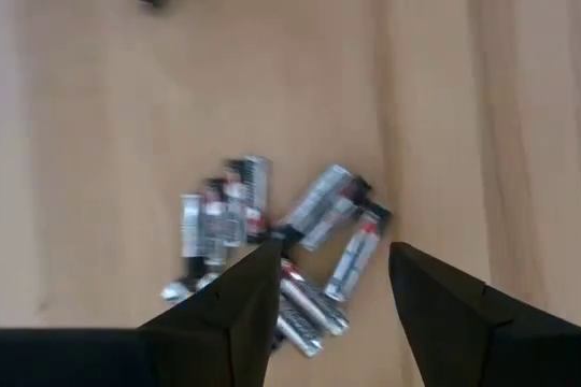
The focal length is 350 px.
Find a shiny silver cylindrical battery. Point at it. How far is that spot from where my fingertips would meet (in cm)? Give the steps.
Where the fingertips would meet: pixel (342, 258), depth ≈ 11.0 cm
Shiny silver cylindrical battery: pixel (299, 289), depth ≈ 16.4 cm
Ahead = object depth - fingertip depth = 16.4 - 11.0 = 5.4 cm
Right of the fingertips ≈ -1.5 cm
Down from the fingertips ≈ 2.4 cm
Straight-line distance = √(ahead² + right² + down²) = √(5.4² + (-1.5)² + 2.4²) = 6.1 cm
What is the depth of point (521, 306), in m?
0.065
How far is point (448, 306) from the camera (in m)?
0.073
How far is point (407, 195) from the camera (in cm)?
16.9
